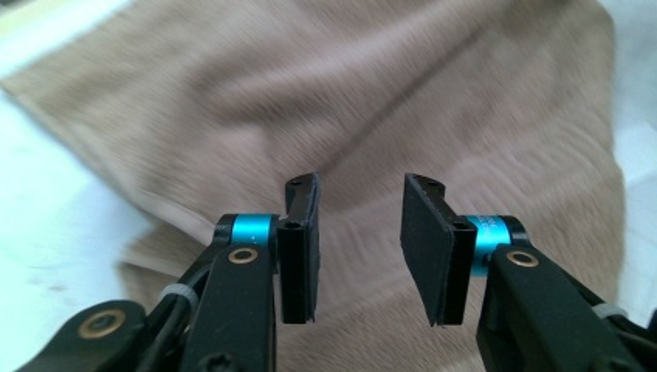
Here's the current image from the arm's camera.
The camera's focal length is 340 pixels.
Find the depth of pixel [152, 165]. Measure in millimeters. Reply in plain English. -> Pixel [152, 165] sits about 197 mm away.
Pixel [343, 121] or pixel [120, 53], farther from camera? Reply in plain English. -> Pixel [120, 53] is further away.
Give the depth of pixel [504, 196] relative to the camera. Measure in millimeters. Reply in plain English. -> 179 mm from the camera.
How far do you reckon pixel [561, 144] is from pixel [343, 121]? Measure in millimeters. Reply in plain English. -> About 130 mm apart.
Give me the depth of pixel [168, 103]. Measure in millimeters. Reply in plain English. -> Roughly 219 mm.
